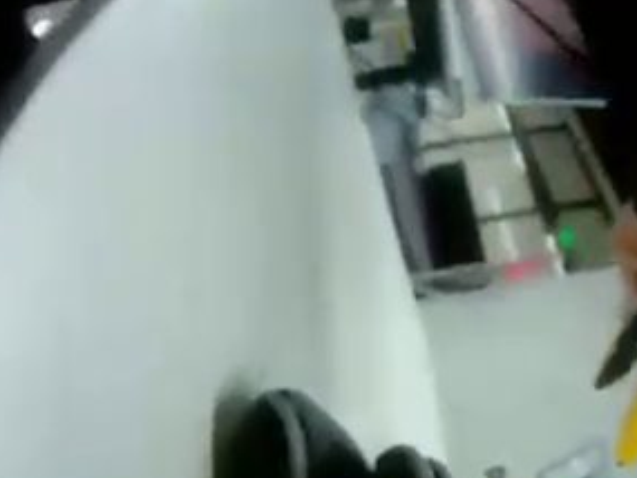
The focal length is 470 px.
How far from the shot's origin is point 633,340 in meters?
0.282

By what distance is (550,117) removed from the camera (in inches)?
183.55

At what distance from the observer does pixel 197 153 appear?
0.155 m

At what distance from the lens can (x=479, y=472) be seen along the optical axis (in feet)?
8.496

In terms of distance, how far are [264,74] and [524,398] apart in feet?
9.999

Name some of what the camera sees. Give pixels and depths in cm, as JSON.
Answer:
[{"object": "towel", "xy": [287, 452], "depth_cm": 12.2}]

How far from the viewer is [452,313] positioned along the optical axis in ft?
10.451

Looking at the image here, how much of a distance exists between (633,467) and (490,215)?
2634 mm

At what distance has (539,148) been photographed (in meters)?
4.490

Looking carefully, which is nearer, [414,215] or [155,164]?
[155,164]

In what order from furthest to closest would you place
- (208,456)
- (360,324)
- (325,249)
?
1. (360,324)
2. (325,249)
3. (208,456)

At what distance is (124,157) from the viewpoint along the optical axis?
0.371 ft

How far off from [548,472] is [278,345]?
3011 mm

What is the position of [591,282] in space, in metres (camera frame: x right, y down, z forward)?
(1.932, 0.294, 2.973)

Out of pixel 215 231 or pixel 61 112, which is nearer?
pixel 61 112

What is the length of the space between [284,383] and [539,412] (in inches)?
119.65

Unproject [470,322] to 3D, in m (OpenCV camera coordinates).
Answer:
(1.042, 0.580, 3.114)

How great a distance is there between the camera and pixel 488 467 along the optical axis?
2585 millimetres
